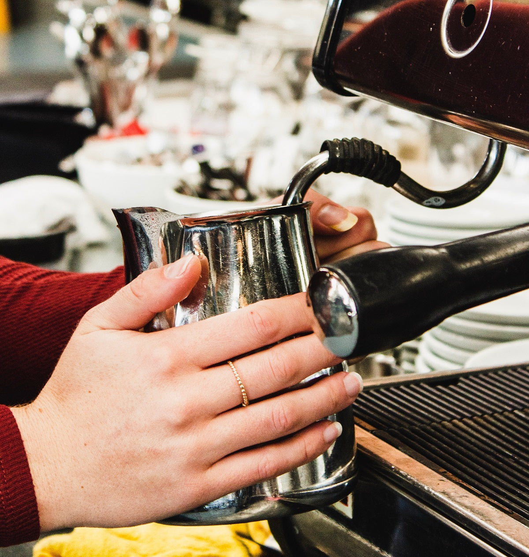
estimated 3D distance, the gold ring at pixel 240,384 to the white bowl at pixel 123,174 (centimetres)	61.4
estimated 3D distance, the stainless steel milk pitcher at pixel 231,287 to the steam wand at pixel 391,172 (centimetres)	8.5
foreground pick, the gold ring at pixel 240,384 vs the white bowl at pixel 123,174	gold ring
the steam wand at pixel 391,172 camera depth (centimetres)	43.5
